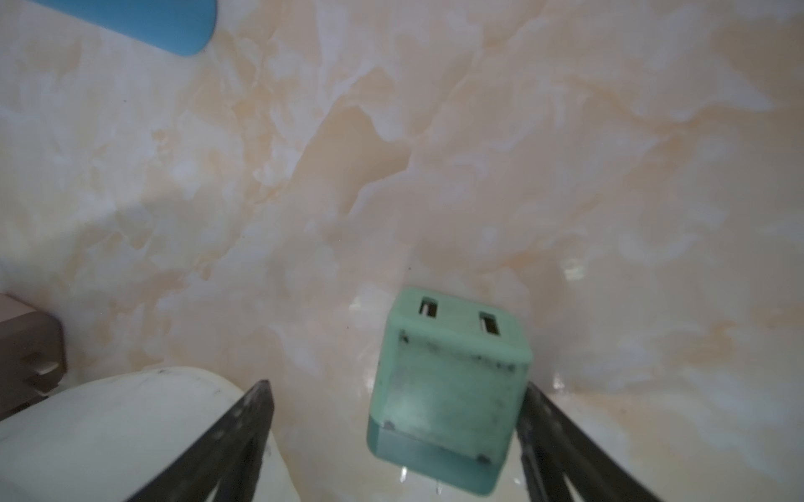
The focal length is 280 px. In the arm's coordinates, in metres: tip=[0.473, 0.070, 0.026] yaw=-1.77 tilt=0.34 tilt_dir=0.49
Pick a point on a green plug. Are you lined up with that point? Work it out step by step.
Green plug: at (448, 386)
Where the gripper would land: (397, 406)
Gap right in the picture ≈ 0.016 m
Gap up in the picture ≈ 0.020 m
Picture right, in the arm's axes = (cos(yaw), sin(yaw)) = (cos(-1.77), sin(-1.77)) = (-0.198, -0.980)
Picture up, in the arm's axes = (-sin(yaw), cos(yaw)) = (0.980, -0.198)
Move = gap right · picture right + gap up · picture up = 0.016 · (-0.198, -0.980) + 0.020 · (0.980, -0.198) = (0.016, -0.020) m
Target = tip + move = (0.473, 0.070) + (0.016, -0.020) = (0.489, 0.050) m
Length of the move = √(0.016² + (-0.020)²) = 0.026 m
Lined up (within 0.02 m)? 0.026 ≥ 0.02, so no
